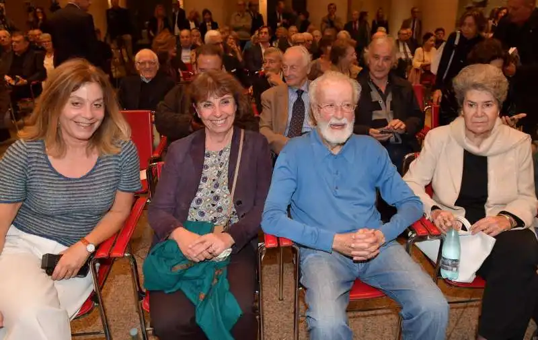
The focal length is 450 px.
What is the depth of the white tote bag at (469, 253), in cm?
199.2
